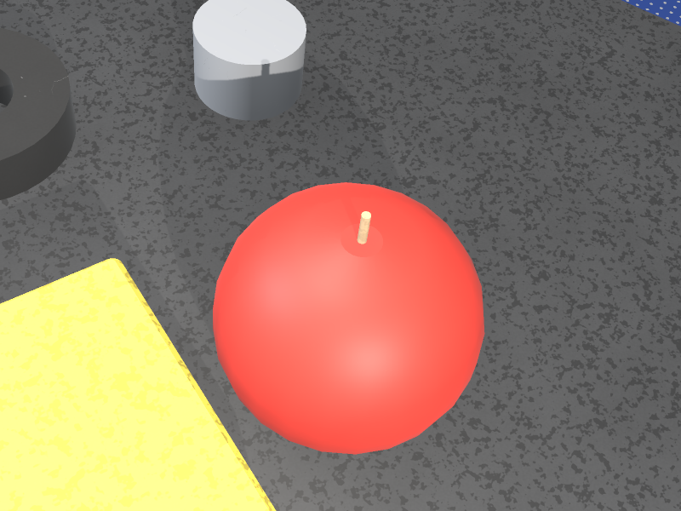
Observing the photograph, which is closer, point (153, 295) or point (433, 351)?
point (433, 351)

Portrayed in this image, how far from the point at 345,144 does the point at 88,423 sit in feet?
0.519

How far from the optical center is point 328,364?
0.250 metres

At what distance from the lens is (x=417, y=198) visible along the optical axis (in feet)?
1.196

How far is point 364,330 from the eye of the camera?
0.818 feet

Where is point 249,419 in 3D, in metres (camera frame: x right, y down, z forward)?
(-0.028, 0.050, 0.304)

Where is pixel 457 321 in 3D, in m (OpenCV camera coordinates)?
(0.031, 0.017, 0.261)

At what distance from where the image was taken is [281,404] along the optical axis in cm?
26.0

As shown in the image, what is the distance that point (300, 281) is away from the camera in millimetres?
254

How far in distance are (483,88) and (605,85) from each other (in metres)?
0.052

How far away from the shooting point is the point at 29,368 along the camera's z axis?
0.273 metres

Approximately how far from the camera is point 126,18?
0.409 m

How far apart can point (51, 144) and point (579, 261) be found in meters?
0.189

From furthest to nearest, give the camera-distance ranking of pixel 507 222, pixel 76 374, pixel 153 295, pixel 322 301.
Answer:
1. pixel 507 222
2. pixel 153 295
3. pixel 76 374
4. pixel 322 301

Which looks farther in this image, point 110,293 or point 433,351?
point 110,293

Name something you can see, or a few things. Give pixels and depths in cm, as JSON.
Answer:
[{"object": "cylinder", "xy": [248, 57], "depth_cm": 36.1}]

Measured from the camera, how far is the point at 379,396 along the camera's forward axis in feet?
0.834

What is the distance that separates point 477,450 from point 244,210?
0.118 meters
